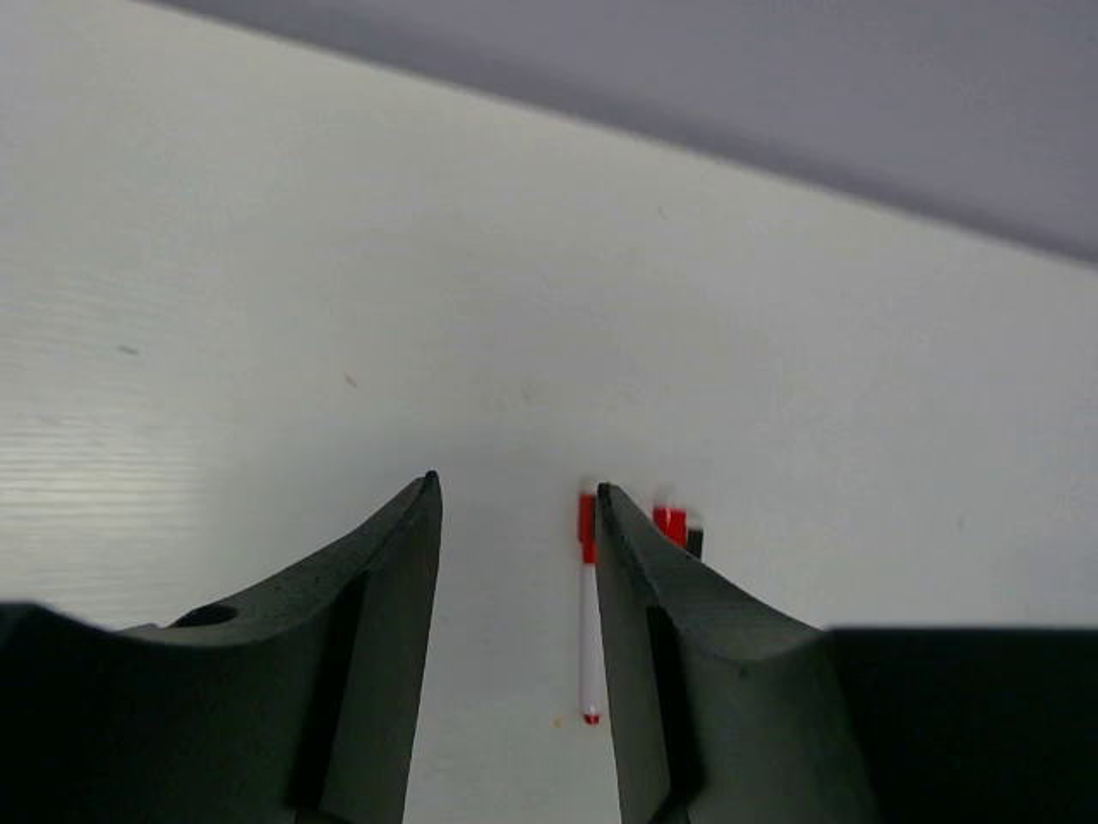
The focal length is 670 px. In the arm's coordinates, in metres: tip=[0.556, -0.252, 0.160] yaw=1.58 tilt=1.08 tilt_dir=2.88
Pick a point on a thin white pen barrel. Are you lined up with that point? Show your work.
Thin white pen barrel: at (592, 685)
Where the gripper would land, going straight down: (379, 501)
Gap right in the picture ~ 0.102 m
Gap up in the picture ~ -0.084 m
Picture right, in the arm's axes = (cos(yaw), sin(yaw)) = (cos(1.58), sin(1.58)) = (-0.009, 1.000)
Picture up, in the arm's axes = (-sin(yaw), cos(yaw)) = (-1.000, -0.009)
Move = gap right * picture right + gap up * picture up = 0.102 * (-0.009, 1.000) + (-0.084) * (-1.000, -0.009) = (0.083, 0.103) m
Target = tip + move = (0.556, -0.252) + (0.083, 0.103) = (0.639, -0.149) m
Length of the move = sqrt(0.083**2 + 0.103**2) = 0.132 m
Lined up (within 0.02 m)? 0.132 >= 0.02, so no
